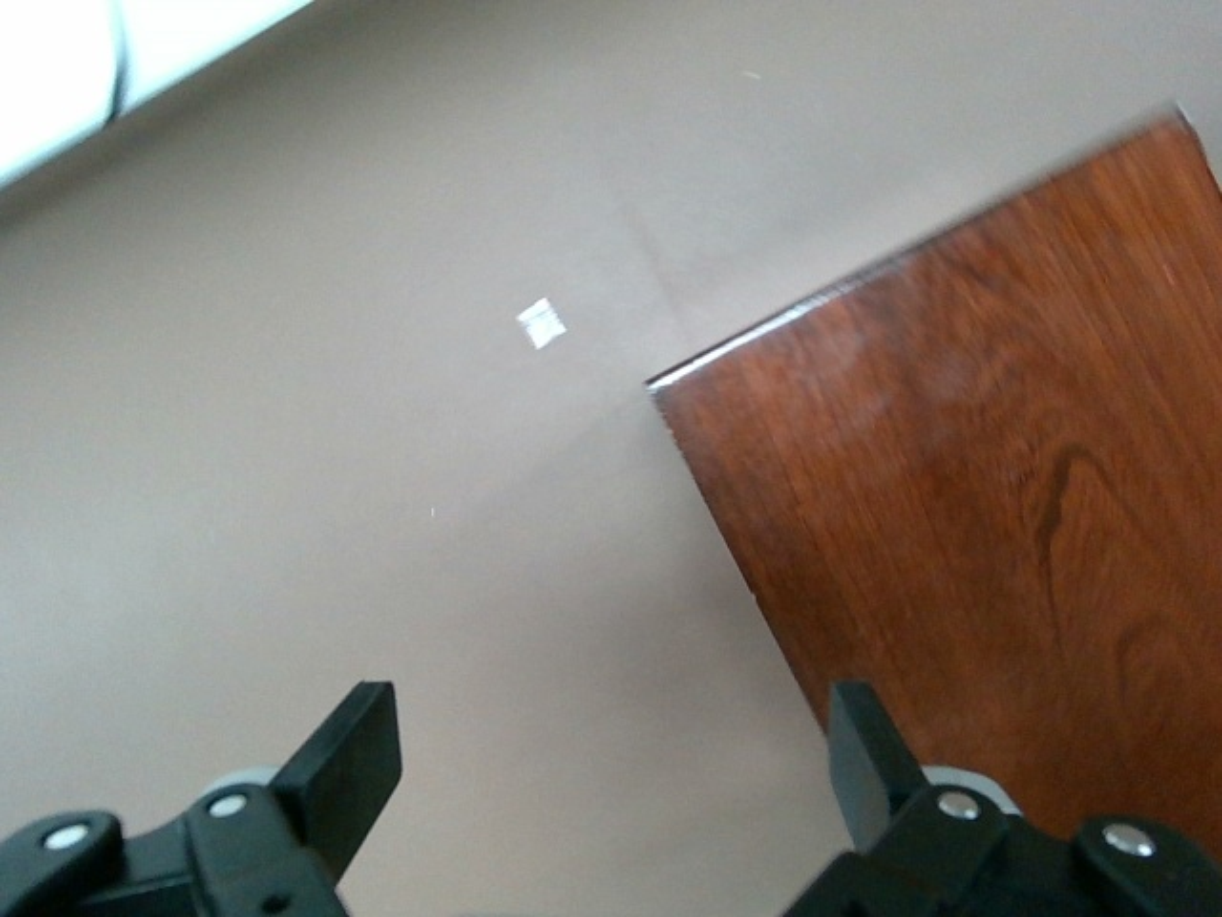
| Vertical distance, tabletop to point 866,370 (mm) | 0 |
